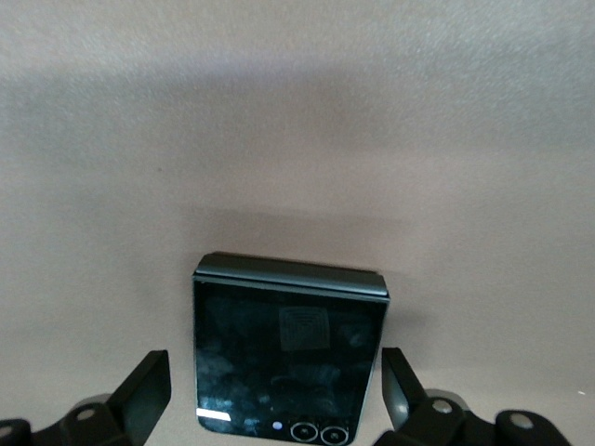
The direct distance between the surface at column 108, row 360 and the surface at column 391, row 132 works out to 159 mm.
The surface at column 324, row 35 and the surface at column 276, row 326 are 101 mm apart.
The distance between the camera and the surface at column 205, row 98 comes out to 121 mm.
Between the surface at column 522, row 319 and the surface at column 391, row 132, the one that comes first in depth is the surface at column 391, row 132.
